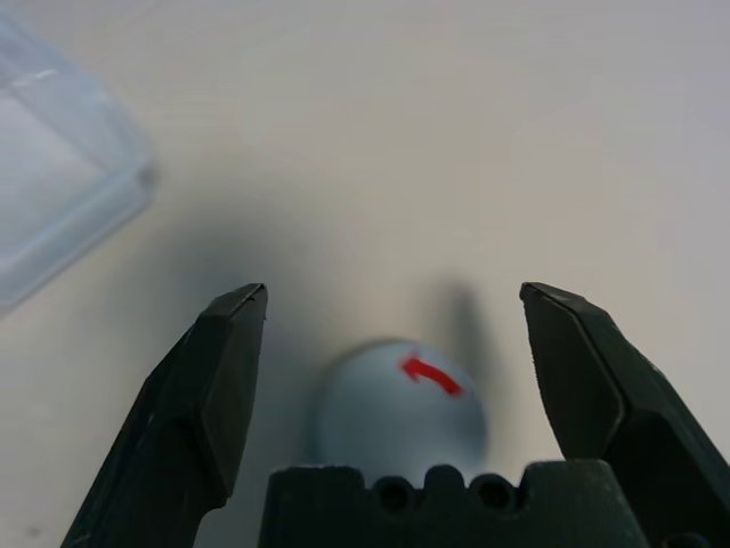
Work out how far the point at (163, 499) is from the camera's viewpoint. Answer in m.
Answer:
0.070
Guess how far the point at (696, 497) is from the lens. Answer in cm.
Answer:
6.6
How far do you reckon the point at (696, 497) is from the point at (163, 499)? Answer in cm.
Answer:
8.2
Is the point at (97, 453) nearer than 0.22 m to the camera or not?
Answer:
Yep.
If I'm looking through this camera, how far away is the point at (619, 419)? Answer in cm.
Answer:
7.7
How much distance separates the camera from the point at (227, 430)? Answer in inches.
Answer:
3.4
